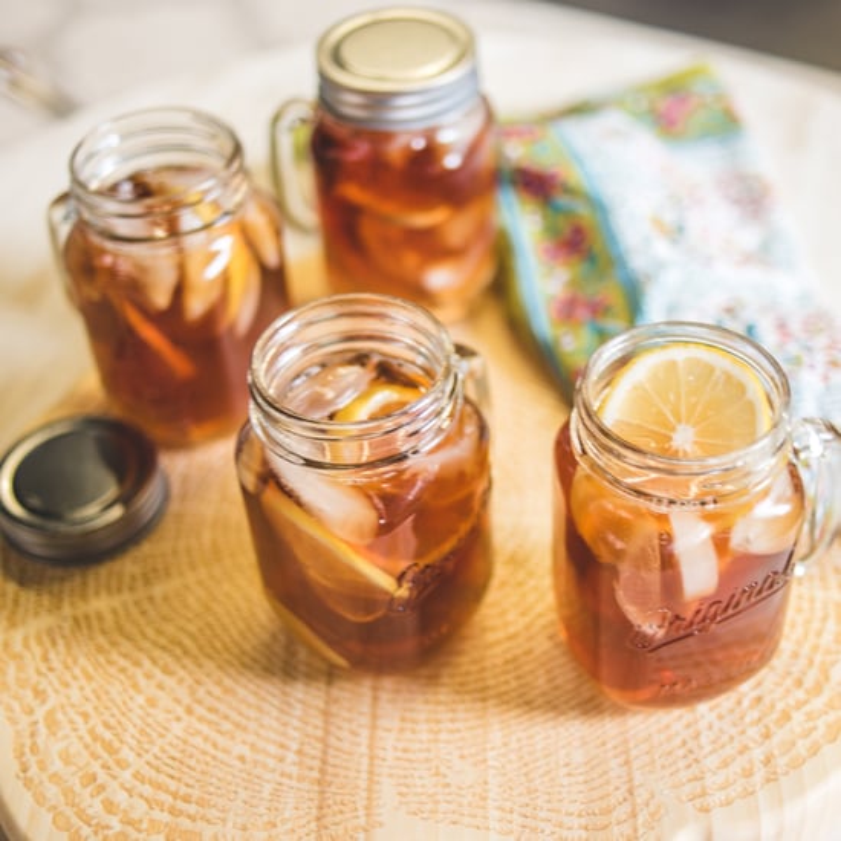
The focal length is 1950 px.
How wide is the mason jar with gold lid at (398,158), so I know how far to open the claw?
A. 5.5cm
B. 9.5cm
B
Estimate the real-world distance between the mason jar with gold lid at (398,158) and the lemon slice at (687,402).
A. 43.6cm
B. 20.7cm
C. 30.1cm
B
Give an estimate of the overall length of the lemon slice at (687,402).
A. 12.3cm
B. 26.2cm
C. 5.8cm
C
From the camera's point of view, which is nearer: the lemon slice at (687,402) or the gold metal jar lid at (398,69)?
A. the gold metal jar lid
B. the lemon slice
B
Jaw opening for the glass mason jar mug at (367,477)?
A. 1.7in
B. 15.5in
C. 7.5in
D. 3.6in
D
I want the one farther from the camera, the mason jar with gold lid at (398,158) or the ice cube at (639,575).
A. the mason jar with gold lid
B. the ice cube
A
